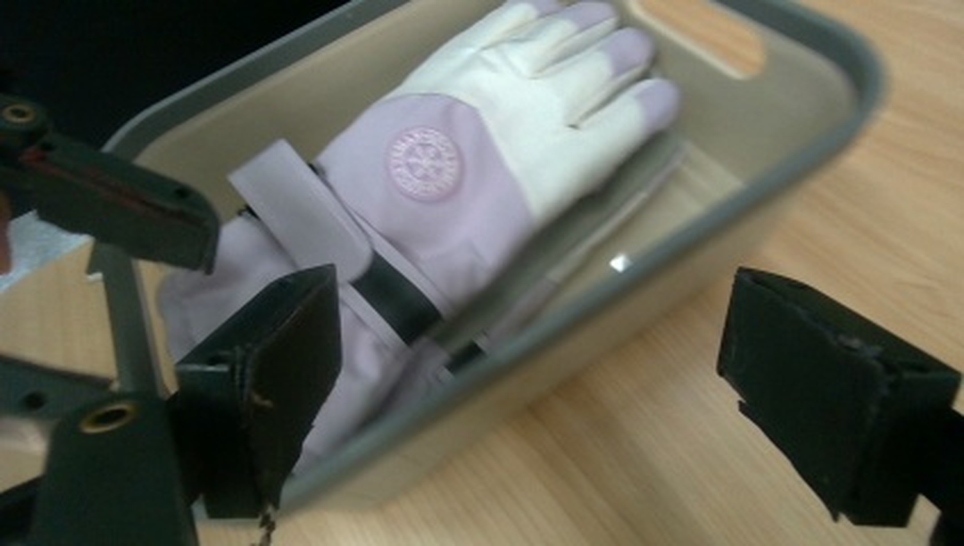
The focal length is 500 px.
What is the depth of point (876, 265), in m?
0.217
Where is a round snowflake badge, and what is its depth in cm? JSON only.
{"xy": [424, 153], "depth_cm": 19.1}
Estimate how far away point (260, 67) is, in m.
0.232
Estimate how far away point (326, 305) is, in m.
0.087
